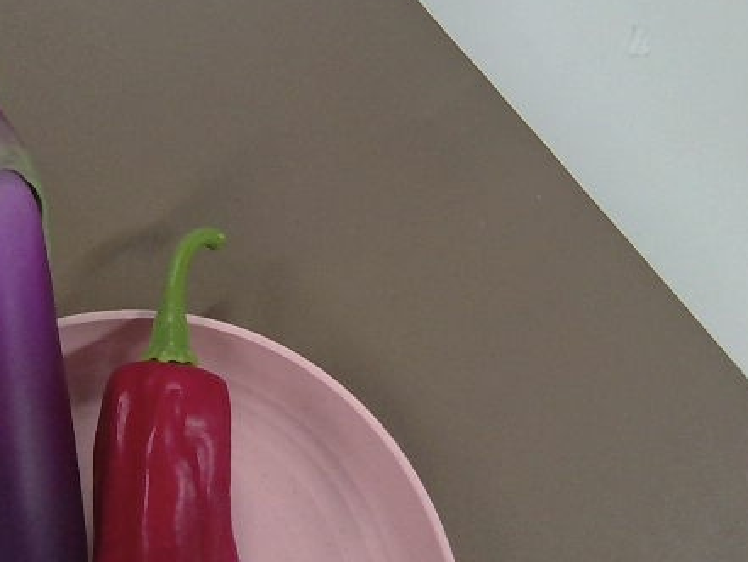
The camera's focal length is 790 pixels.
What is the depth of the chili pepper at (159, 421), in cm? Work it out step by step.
Real size ≈ 3.7 cm
Endpoints: (99, 421), (229, 421)
Size in the image = 229 − 99 = 130 px
Distance from the camera = focal length × real size ÷ size in the image = 790 × 3.7 ÷ 130 = 22.5 cm
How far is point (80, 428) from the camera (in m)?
0.249
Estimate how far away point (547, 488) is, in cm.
27.2
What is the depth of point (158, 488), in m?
0.210
